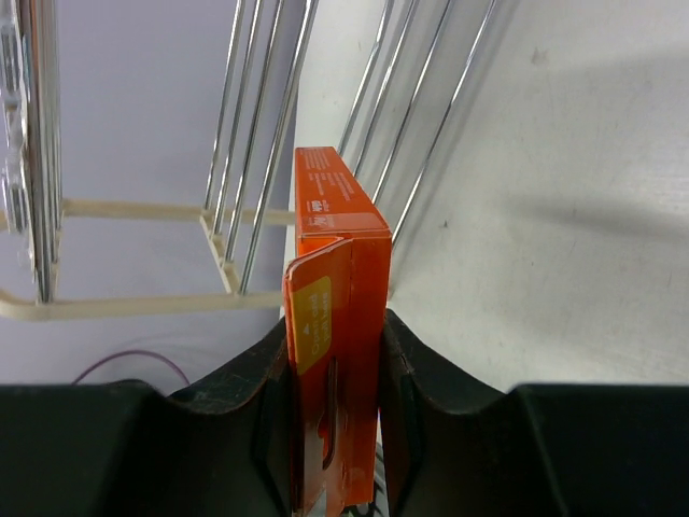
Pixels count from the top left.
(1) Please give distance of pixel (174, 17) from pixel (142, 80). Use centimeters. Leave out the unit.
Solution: 11.2
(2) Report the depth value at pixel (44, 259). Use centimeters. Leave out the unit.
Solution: 31.2
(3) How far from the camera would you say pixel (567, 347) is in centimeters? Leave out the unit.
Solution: 32.7
